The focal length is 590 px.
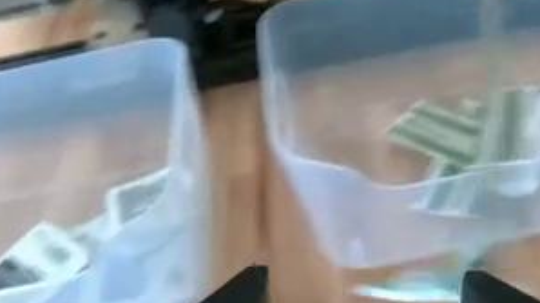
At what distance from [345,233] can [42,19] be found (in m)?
0.427

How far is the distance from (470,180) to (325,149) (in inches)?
4.83

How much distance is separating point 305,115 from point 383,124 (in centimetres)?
5.3

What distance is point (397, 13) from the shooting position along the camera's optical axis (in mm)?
373

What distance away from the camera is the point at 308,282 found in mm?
284

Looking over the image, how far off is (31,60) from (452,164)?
362 mm

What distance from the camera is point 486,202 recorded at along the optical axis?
0.253 m

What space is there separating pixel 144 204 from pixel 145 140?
66 mm

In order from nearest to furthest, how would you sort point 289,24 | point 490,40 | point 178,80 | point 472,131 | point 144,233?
point 144,233 < point 178,80 < point 472,131 < point 289,24 < point 490,40

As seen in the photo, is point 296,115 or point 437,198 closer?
point 437,198

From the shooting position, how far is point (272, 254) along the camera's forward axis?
30.2 centimetres

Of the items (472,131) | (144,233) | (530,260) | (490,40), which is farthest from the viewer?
(490,40)

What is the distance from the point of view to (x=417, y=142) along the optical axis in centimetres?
32.8

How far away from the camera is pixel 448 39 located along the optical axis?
0.382 meters

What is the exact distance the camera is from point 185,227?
0.257m

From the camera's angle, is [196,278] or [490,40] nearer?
[196,278]

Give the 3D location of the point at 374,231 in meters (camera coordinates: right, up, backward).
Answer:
(0.048, -0.036, -0.262)

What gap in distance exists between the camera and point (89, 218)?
35.2 cm

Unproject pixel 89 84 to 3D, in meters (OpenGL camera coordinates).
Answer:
(-0.105, 0.039, -0.358)

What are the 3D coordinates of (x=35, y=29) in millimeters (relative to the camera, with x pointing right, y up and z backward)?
(-213, 110, -563)

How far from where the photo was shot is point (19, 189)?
0.390m

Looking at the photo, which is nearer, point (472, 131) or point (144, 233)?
point (144, 233)

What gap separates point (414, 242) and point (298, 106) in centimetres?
14.7
